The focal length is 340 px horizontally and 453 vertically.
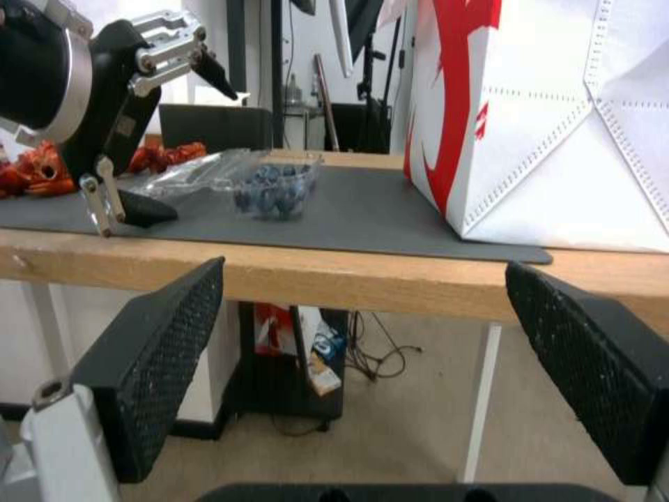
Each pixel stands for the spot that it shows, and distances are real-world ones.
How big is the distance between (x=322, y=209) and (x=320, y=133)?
224.9cm

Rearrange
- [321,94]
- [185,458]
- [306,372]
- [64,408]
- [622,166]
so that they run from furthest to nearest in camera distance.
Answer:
[321,94]
[306,372]
[185,458]
[622,166]
[64,408]

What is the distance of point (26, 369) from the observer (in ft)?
3.75

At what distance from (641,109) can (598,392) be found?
0.28 metres

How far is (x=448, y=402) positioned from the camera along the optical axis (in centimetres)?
134.7

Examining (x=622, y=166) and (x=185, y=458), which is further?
(x=185, y=458)

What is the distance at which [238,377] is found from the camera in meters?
1.31

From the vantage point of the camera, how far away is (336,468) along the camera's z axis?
1065 millimetres

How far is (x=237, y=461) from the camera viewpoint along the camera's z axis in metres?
1.06

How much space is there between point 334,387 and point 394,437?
247 mm

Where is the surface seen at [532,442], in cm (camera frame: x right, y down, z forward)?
(71.0, 51.8, 121.1)

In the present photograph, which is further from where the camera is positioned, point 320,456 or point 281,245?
point 320,456

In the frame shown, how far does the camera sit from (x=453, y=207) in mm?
312

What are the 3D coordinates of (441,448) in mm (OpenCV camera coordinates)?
(364, 511, 1160)

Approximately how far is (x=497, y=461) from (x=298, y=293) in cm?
117.3

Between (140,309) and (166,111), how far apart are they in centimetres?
75.6

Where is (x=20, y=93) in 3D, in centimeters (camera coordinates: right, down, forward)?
(-17.9, -6.7, 18.8)

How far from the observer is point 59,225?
0.30 m

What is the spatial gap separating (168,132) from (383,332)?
1.27m

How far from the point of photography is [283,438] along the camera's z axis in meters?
1.14

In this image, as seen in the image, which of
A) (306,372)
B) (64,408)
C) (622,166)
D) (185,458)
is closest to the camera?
(64,408)

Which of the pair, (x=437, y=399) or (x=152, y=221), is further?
(x=437, y=399)

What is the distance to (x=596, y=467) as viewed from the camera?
1.14 meters
